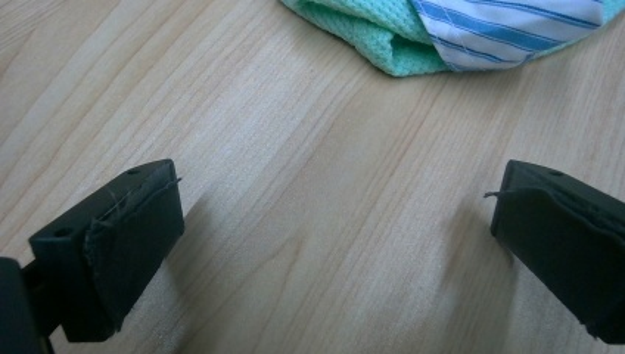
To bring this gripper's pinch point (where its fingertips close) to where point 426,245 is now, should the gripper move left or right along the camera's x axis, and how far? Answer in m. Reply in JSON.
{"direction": "right", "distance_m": 0.024}

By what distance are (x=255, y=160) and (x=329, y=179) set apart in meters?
0.025

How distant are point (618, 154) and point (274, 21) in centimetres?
13.1

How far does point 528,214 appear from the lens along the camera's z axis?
2.89 inches

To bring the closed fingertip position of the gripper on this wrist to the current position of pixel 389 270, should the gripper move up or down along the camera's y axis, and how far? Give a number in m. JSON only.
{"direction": "down", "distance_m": 0.025}

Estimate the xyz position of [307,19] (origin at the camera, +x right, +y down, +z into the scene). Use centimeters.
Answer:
(-0.2, -6.3, 12.8)

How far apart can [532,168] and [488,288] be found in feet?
0.120

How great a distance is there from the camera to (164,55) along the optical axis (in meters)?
0.122

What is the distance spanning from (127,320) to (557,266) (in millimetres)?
106

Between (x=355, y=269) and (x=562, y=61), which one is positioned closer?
(x=355, y=269)

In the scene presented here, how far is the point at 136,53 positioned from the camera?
0.122m

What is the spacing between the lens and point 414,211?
98 millimetres

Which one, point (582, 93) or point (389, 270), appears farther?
point (582, 93)

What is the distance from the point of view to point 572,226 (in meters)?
0.063

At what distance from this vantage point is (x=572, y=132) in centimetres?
10.9

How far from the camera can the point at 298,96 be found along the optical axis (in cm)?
11.4

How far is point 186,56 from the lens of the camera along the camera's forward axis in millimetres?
121

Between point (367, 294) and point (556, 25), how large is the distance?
93 millimetres

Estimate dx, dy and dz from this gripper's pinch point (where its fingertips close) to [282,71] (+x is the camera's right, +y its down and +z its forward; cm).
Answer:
(-2.1, -4.1, 0.7)

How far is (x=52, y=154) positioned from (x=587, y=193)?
149mm

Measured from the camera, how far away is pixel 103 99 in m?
0.114

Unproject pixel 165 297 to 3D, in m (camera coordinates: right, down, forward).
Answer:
(-0.041, 0.033, 0.089)

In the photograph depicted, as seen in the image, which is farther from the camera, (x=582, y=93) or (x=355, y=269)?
(x=582, y=93)

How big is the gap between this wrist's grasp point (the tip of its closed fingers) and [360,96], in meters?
0.032

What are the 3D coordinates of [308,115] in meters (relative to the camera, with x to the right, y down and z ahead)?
(-0.001, -0.021, 0.111)
